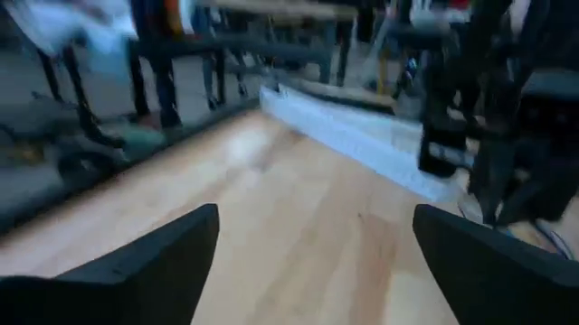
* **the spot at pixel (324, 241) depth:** 30 centimetres.
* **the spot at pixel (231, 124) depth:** 55 centimetres.
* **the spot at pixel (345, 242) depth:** 30 centimetres.
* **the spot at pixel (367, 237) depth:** 31 centimetres.
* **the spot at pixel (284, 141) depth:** 50 centimetres.
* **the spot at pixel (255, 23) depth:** 245 centimetres.
